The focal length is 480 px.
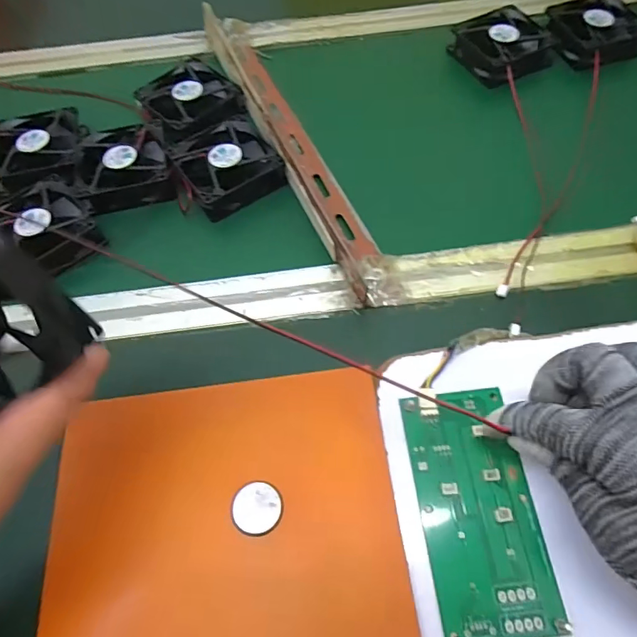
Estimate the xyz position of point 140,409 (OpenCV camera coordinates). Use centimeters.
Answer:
(-11.2, 5.7, 29.9)

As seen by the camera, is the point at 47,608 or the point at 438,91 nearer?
the point at 47,608

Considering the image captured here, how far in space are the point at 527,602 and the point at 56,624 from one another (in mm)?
252

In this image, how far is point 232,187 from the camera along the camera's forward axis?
40.3 cm

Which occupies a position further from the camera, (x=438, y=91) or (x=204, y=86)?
(x=438, y=91)

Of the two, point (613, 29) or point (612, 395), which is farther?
point (613, 29)

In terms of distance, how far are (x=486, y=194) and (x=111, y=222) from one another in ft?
1.319

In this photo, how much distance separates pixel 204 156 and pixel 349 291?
185 millimetres

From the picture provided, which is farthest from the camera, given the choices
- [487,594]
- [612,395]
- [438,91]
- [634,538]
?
[438,91]

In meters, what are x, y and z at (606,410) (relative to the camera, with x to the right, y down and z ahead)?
(0.137, 0.044, 0.226)

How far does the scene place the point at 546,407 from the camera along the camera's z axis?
0.794ft

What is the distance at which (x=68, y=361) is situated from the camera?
19.1 centimetres

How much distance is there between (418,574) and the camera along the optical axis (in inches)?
10.34

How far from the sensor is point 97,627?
0.847 feet

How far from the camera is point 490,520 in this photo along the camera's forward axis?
272 mm

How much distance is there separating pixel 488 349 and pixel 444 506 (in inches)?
4.23

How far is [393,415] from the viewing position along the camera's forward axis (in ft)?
1.001

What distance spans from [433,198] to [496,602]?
436mm

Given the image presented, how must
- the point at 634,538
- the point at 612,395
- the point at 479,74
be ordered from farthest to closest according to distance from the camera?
the point at 479,74, the point at 612,395, the point at 634,538

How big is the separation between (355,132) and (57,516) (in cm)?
48.6

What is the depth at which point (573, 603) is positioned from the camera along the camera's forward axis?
0.253 metres

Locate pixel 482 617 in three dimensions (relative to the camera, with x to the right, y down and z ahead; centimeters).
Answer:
(8.7, 15.8, 25.2)

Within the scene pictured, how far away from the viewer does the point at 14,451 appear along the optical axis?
0.180m
